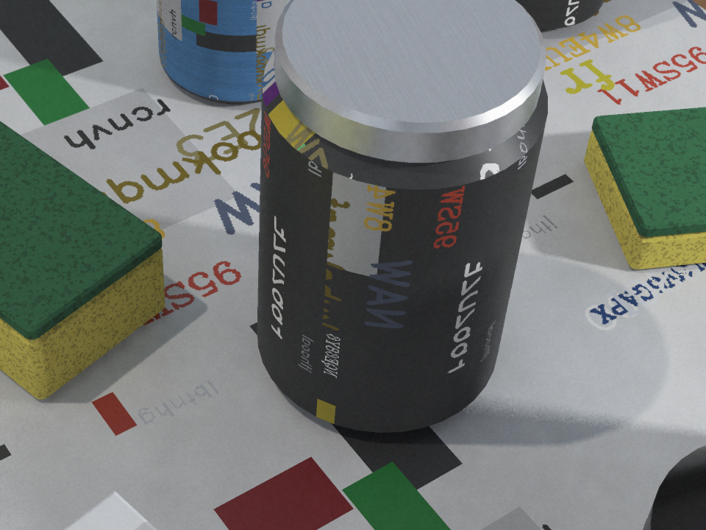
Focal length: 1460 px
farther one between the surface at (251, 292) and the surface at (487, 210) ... The surface at (251, 292)
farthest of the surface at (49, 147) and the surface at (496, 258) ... The surface at (49, 147)
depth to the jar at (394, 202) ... 41.1 cm
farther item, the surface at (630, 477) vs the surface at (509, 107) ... The surface at (630, 477)
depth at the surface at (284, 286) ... 46.2 cm
